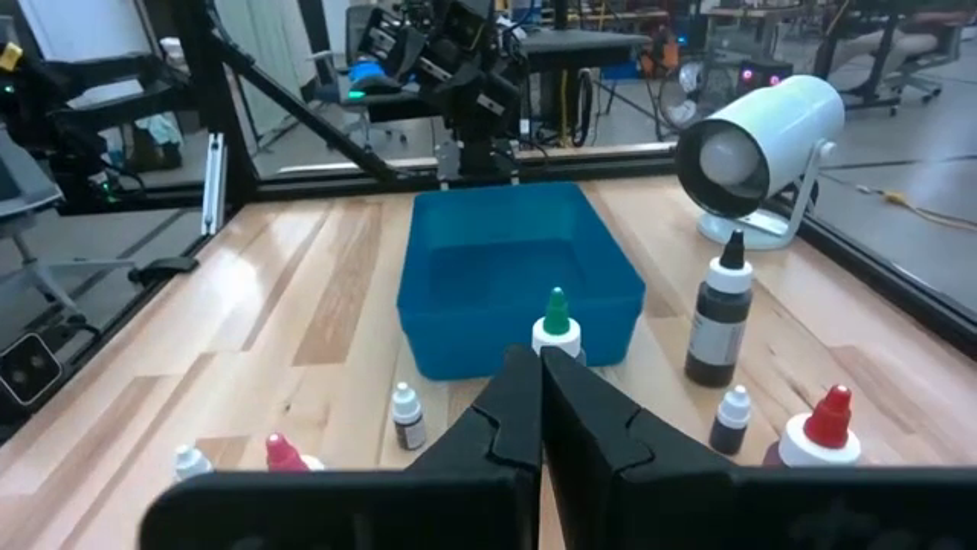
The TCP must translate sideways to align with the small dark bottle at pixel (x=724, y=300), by 14.5 cm right.
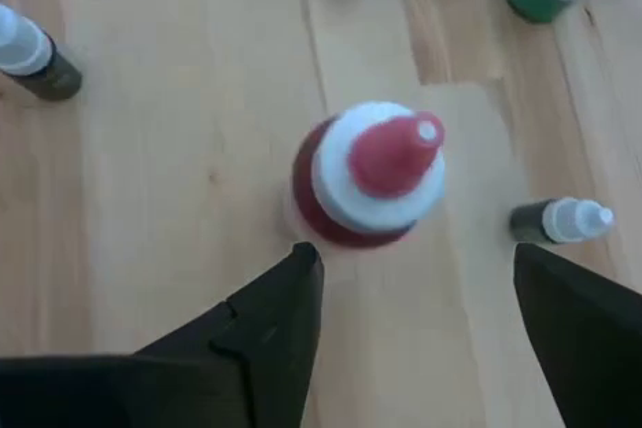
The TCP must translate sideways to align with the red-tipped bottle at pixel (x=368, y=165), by 1.2 cm left.
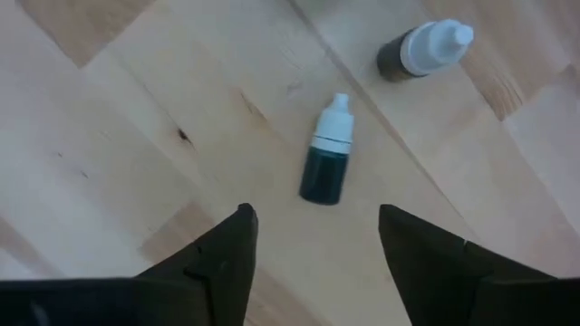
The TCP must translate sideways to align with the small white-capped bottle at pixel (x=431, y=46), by 3.6 cm right.
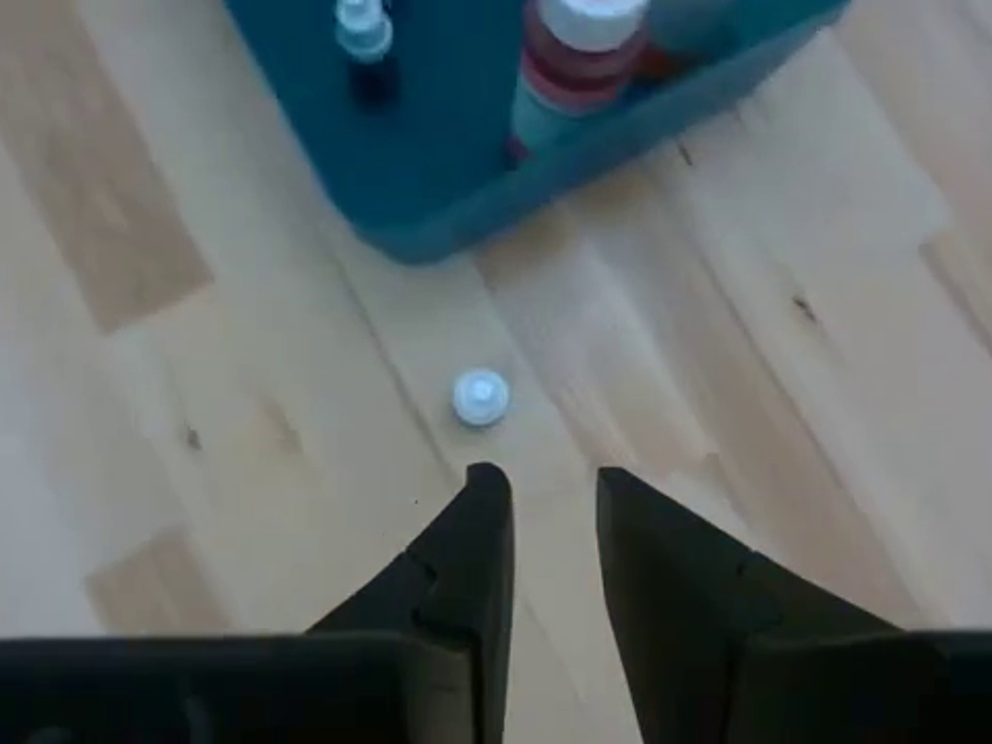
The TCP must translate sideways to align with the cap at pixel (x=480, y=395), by 1.4 cm left.
